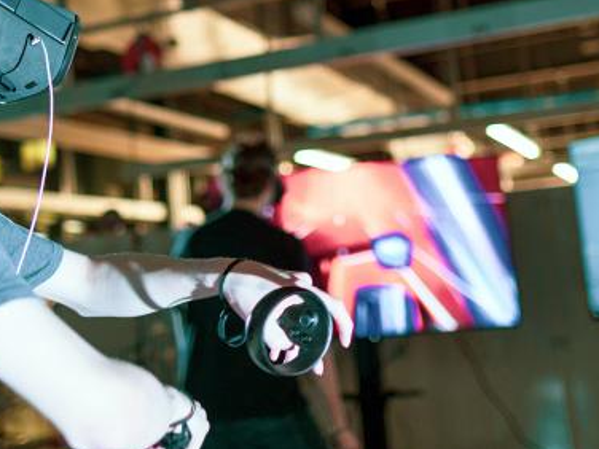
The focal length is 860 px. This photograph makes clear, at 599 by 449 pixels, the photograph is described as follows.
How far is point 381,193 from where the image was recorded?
11.5 feet

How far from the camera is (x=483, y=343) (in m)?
4.09

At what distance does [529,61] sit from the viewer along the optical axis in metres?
9.18

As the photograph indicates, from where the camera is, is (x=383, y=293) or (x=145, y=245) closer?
(x=383, y=293)

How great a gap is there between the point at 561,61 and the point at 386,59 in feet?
8.71

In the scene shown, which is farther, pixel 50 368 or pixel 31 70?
pixel 31 70

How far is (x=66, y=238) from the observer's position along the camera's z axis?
18.7 ft

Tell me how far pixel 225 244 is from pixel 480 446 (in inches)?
87.5

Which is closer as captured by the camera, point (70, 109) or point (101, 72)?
point (70, 109)

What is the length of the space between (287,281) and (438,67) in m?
9.51

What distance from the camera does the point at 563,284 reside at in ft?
13.1

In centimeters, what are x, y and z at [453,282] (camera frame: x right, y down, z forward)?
(61, 23, 340)

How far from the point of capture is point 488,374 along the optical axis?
13.4ft

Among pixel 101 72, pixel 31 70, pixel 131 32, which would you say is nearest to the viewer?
pixel 31 70

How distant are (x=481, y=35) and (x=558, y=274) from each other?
1200 millimetres

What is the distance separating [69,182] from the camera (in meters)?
8.75

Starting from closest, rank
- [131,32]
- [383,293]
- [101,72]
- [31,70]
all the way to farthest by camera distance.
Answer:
[31,70], [383,293], [131,32], [101,72]

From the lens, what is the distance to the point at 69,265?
1.14 metres

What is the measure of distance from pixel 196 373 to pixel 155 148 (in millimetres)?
6263

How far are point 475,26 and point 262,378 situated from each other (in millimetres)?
1960

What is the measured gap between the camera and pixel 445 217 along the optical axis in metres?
3.44

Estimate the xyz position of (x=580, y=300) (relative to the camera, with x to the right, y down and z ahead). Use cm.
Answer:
(128, 34, 396)

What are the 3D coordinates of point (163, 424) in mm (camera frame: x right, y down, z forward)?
(-119, 174, 753)
